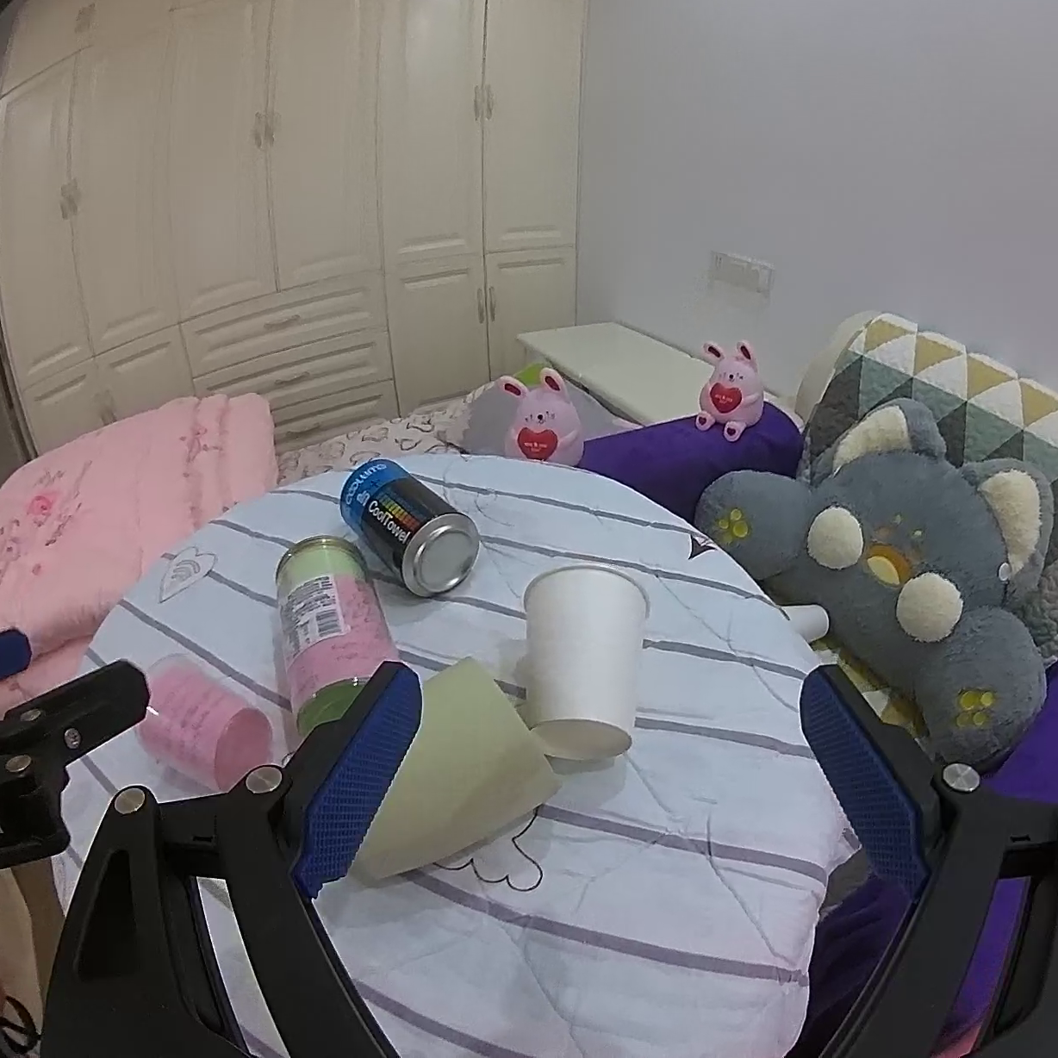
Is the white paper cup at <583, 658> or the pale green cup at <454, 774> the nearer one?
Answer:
the pale green cup
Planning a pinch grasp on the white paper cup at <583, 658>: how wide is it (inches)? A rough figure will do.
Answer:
2 in
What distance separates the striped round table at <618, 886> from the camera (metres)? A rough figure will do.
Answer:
0.20 m
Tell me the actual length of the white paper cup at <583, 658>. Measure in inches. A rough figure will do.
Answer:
4 in
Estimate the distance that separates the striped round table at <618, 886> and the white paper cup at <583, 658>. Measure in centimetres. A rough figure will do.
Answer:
11 cm
